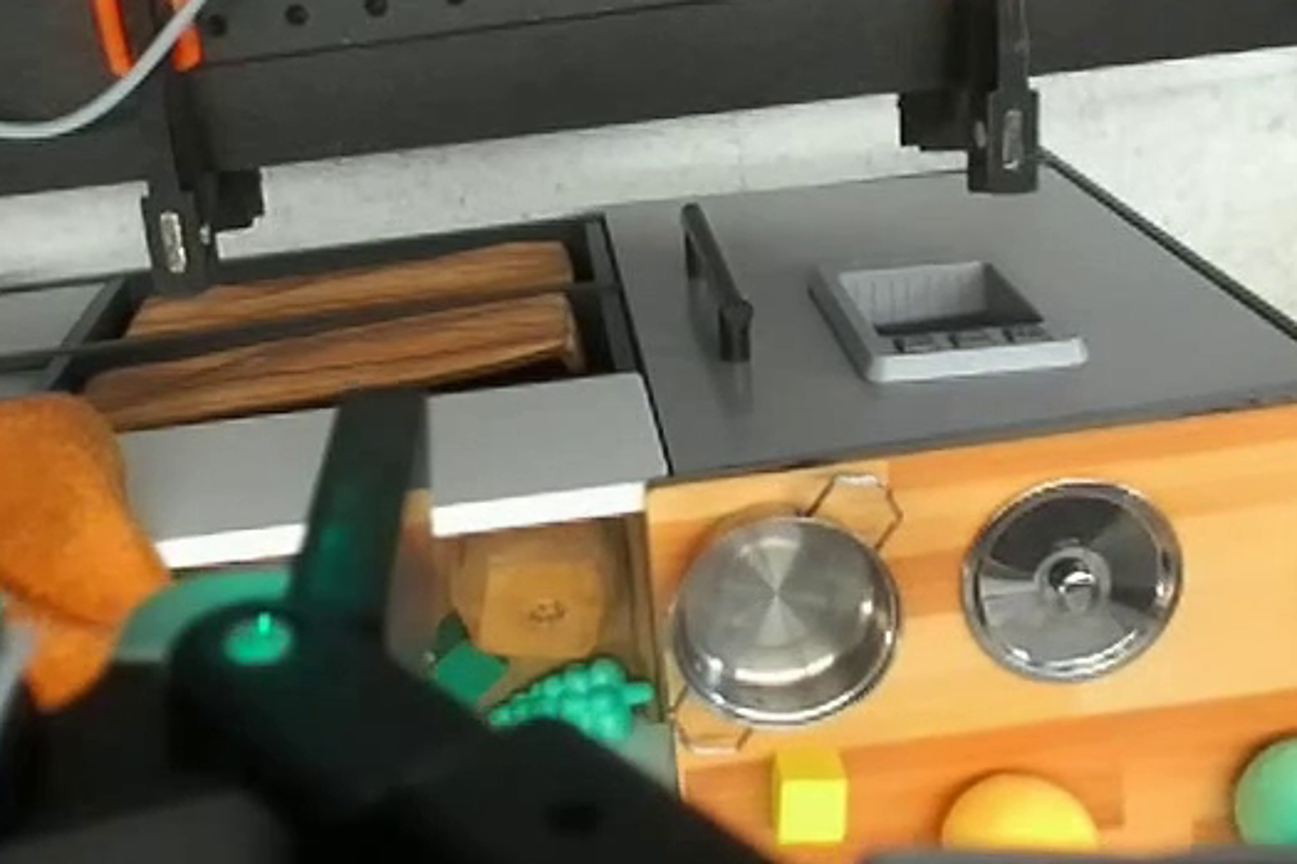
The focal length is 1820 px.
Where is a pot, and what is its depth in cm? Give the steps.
Location: (785, 617)
Edge pixels: (672, 620), (899, 620)
Span in the image = 899 - 672 = 227 px
True span: about 9.9 cm
Distance = focal length * true span / span in the image = 1820 * 9.9 / 227 = 79.4 cm
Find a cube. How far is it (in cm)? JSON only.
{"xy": [810, 798], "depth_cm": 80.3}
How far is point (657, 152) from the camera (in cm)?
134.1
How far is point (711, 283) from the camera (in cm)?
103.3
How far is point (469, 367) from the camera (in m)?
1.026
